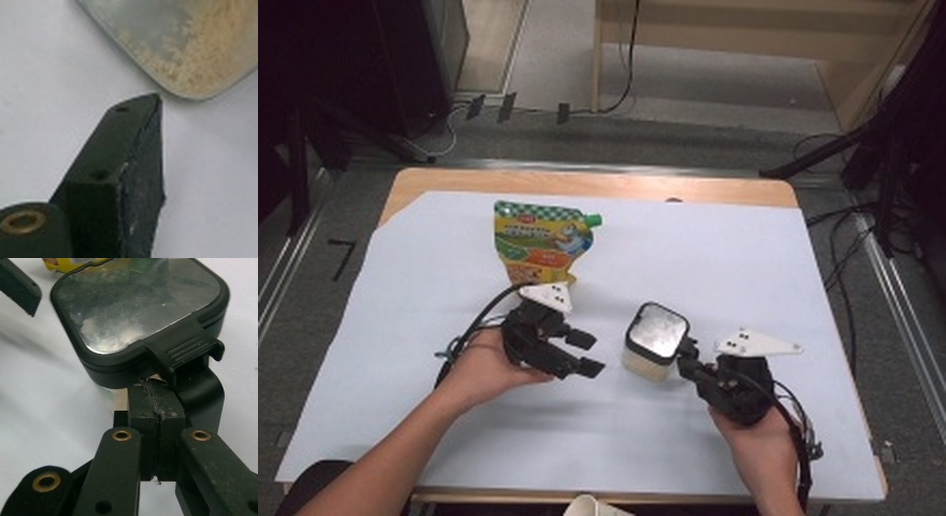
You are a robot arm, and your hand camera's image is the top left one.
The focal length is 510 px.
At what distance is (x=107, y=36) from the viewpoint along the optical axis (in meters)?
0.18

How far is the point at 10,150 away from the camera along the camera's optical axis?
0.522 ft

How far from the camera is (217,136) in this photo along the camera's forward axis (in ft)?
0.57

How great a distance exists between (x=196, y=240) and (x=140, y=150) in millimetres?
75

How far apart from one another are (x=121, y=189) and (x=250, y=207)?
0.313 ft

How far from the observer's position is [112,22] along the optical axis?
170 mm

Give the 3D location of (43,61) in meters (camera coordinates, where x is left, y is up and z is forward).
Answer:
(0.027, 0.022, 0.175)

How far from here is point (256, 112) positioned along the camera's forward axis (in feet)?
0.59

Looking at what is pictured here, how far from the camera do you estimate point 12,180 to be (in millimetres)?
155

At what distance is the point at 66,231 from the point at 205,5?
83 millimetres

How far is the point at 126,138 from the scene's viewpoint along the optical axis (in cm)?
8.9

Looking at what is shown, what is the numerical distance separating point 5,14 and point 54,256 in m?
0.13

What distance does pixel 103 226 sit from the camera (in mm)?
77

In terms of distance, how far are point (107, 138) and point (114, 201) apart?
0.02m

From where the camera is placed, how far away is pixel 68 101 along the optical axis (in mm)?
170

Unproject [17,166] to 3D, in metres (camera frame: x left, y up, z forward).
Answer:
(0.032, -0.011, 0.157)

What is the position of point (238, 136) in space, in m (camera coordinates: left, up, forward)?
(-0.039, -0.002, 0.175)
